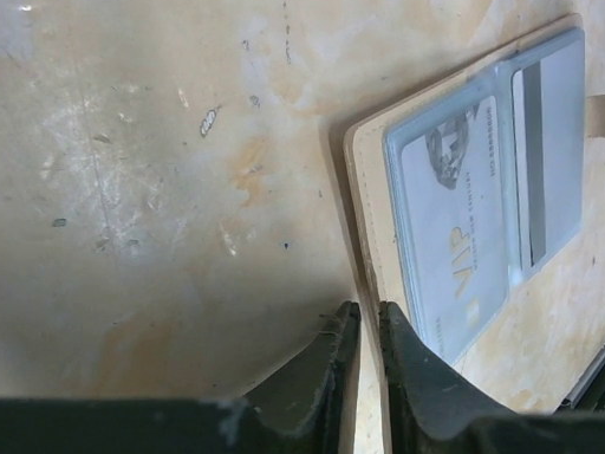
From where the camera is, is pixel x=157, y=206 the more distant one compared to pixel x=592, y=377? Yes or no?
No.

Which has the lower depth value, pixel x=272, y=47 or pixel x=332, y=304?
Pixel x=272, y=47.

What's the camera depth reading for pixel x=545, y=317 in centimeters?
26.1cm.

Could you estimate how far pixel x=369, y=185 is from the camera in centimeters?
13.9cm.

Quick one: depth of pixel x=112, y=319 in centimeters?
10.5cm.

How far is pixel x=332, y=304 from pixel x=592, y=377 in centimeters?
28.5cm.

